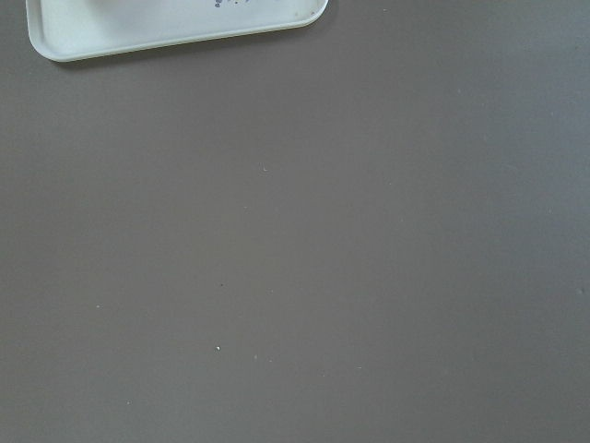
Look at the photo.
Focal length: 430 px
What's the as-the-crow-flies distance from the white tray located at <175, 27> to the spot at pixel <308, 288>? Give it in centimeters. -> 29.3 cm
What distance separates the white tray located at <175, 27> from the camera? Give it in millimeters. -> 432 mm
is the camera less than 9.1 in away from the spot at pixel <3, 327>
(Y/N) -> N
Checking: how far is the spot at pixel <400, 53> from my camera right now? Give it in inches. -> 17.0 in
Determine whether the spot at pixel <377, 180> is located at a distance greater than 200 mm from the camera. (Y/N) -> Y
